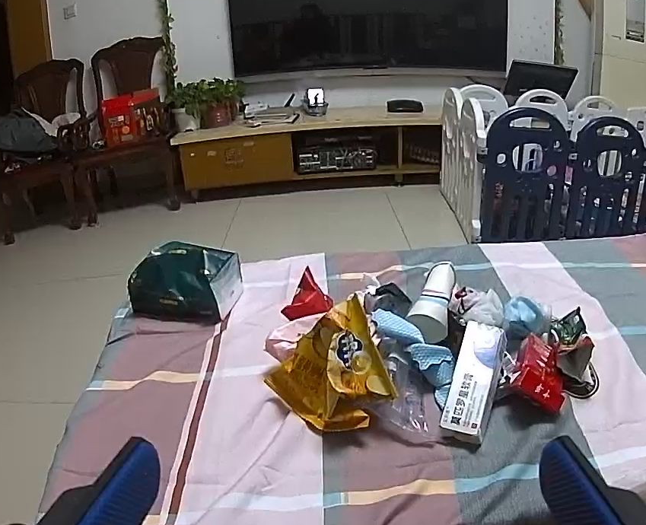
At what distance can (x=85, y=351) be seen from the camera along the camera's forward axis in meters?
1.509

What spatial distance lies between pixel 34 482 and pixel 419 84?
279.7cm

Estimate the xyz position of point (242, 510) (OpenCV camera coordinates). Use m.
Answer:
(-0.074, 0.217, 0.369)

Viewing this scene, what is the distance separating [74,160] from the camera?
2.400m

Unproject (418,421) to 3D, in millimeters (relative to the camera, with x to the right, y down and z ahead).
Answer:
(98, 164, 458)

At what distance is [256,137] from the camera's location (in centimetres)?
244.0

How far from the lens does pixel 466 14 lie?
8.215 feet

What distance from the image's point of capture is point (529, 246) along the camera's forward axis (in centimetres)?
82.0

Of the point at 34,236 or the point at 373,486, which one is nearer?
the point at 373,486

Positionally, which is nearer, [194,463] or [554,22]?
[194,463]

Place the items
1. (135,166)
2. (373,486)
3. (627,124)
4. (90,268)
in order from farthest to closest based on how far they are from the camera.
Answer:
(135,166) → (90,268) → (627,124) → (373,486)

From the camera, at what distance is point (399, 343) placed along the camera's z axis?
20.37 inches

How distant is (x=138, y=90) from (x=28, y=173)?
86.2cm

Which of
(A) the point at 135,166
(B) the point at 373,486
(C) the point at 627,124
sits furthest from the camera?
(A) the point at 135,166

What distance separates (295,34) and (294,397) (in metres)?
2.593

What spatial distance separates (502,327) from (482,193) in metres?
1.276

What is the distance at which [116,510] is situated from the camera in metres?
0.085

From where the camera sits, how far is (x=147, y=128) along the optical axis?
2.485m

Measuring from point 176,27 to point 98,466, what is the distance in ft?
9.190

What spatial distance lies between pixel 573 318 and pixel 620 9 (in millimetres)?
2659

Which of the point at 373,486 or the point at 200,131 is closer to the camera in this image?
the point at 373,486

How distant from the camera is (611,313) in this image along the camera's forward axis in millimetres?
601

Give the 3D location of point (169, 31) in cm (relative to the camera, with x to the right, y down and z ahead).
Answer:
(-96.3, -145.7, 256.3)
